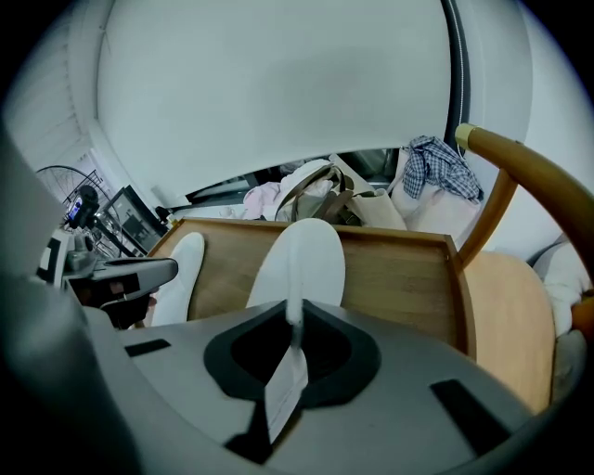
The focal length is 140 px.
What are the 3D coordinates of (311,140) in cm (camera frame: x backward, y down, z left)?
(-46.8, -35.5, -4.9)

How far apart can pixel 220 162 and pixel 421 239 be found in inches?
32.77

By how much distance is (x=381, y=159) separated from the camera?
2.068 ft

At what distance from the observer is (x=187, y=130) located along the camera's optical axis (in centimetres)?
49.8

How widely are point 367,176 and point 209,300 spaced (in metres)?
0.789

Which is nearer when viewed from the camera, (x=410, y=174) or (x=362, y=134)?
(x=410, y=174)

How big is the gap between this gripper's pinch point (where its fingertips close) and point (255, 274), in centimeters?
9.2

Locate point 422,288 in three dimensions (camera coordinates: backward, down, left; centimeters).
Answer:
(-10.9, 5.4, -12.5)

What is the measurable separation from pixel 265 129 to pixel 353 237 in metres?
0.544

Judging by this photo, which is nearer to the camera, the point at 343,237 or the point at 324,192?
the point at 343,237

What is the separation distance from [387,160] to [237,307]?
83.2 centimetres

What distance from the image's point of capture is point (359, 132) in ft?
1.310

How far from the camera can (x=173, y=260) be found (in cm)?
14.2

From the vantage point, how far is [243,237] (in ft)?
0.793

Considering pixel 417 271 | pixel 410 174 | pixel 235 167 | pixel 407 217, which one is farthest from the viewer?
pixel 235 167

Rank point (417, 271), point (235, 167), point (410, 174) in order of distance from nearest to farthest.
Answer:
point (417, 271), point (410, 174), point (235, 167)

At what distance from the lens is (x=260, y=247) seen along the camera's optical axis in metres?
0.214

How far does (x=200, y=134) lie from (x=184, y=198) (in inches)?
33.75

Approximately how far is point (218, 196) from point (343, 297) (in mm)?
1305

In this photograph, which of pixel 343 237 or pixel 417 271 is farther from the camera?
pixel 343 237

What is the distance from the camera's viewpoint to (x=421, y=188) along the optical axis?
31.4 cm

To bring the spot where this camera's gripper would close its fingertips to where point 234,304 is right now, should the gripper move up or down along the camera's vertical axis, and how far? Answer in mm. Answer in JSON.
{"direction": "down", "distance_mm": 36}

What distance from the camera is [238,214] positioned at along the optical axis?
0.850 meters

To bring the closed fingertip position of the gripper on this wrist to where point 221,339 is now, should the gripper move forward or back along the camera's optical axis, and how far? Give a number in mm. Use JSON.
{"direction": "back", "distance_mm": 57}

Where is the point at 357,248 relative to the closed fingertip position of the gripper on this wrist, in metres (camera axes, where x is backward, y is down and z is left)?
(-0.058, -0.037, -0.080)

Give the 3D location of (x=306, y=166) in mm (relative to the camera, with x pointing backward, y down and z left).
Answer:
(-480, -249, -30)

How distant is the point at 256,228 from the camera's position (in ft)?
0.792
